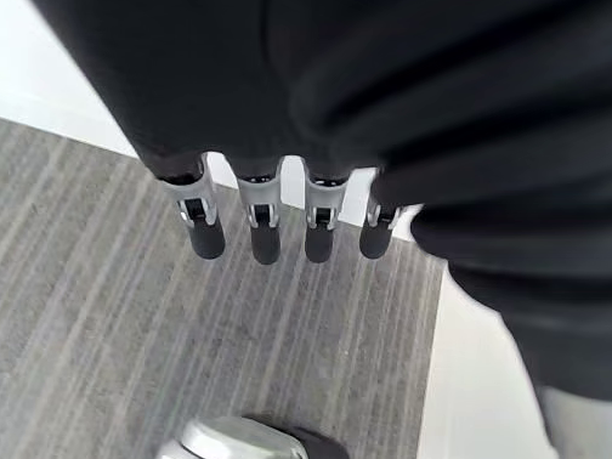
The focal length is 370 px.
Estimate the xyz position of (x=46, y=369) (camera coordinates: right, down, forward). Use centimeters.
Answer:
(-36.9, 20.2, 54.2)

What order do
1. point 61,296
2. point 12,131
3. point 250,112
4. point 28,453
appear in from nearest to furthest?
point 250,112, point 28,453, point 61,296, point 12,131

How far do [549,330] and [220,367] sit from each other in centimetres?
56.2

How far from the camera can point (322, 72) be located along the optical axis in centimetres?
6.0

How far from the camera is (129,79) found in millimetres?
72

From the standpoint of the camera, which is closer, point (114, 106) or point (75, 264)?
point (114, 106)

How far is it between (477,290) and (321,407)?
547 millimetres

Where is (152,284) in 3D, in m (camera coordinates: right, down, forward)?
(-0.243, 0.089, 0.601)

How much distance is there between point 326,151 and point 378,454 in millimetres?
592

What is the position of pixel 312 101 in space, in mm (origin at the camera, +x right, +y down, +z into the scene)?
(1, -22, 65)

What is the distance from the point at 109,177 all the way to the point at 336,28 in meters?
0.702

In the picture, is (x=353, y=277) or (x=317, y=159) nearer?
(x=317, y=159)

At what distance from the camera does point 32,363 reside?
1.781 ft

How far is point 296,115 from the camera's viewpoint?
0.072 meters

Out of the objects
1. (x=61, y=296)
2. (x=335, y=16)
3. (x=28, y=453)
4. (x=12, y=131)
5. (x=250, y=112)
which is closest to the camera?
(x=335, y=16)

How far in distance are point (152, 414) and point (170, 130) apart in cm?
56.5

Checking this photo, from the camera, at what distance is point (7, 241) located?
23.82 inches

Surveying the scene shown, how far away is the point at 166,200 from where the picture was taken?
0.658 m

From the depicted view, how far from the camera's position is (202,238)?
0.168 metres

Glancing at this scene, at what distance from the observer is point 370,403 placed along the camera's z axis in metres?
0.559

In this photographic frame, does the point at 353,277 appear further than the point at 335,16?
Yes

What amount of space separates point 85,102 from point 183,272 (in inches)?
11.84

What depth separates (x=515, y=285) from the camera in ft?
0.219
